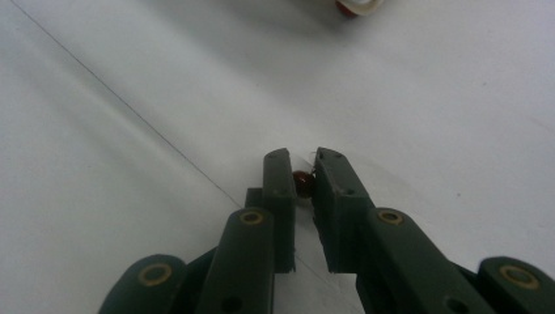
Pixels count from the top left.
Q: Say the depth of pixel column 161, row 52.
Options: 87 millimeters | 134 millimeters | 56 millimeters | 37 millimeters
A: 134 millimeters
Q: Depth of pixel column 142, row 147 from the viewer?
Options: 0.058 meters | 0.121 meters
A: 0.121 meters
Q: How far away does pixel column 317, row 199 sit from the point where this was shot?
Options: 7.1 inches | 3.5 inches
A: 3.5 inches
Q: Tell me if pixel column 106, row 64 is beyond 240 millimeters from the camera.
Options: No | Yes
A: No
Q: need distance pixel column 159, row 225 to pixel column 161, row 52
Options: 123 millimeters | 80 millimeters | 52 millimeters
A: 80 millimeters
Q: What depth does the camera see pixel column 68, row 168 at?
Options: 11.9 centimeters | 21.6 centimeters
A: 11.9 centimeters
